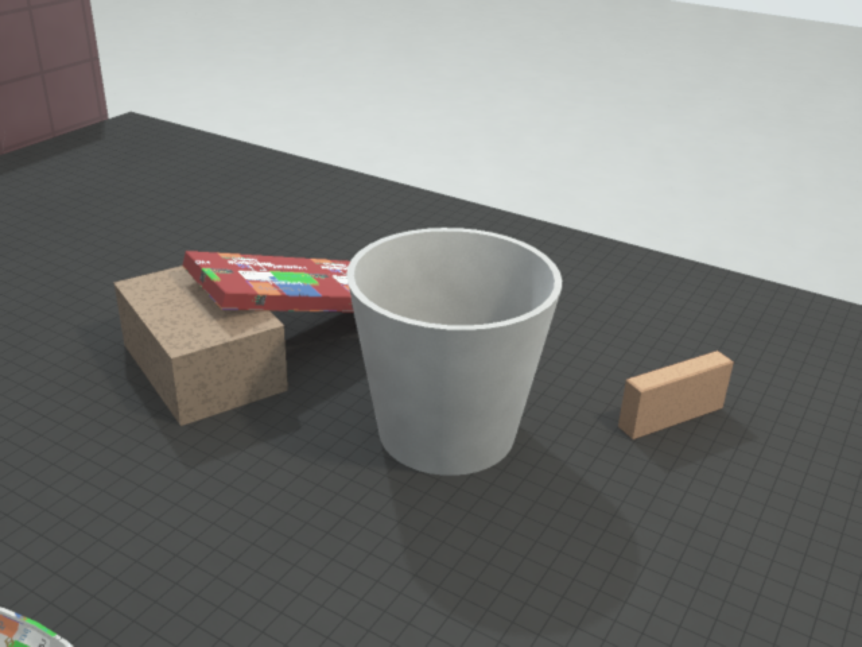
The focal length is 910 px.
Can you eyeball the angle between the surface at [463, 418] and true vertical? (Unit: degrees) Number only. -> 9
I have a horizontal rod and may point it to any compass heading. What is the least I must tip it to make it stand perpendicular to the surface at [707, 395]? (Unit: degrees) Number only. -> 0
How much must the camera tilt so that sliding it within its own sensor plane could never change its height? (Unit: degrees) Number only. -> 59
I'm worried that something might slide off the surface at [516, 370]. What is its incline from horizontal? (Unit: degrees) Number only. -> 80
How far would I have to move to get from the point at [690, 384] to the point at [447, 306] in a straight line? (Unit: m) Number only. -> 0.119
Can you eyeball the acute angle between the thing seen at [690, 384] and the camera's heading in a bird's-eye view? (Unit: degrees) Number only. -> 61
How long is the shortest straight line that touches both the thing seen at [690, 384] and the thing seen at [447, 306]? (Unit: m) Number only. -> 0.045
